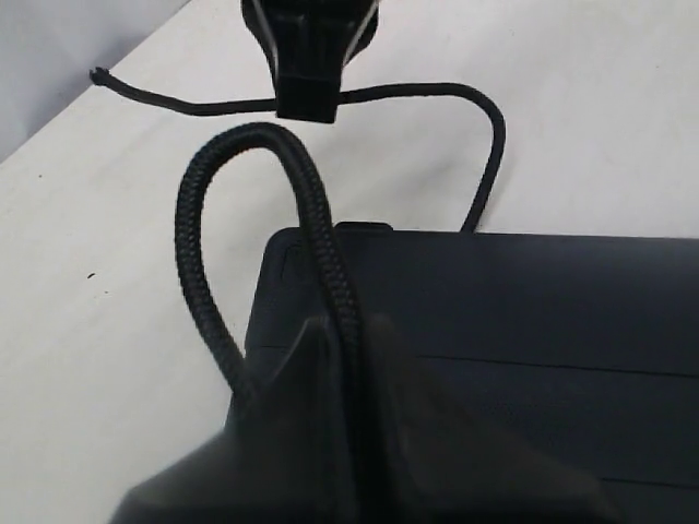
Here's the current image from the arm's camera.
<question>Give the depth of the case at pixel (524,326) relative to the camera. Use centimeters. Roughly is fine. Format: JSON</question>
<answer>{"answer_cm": 21}</answer>
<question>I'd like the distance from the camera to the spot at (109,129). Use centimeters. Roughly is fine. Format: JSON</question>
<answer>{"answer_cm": 43}</answer>
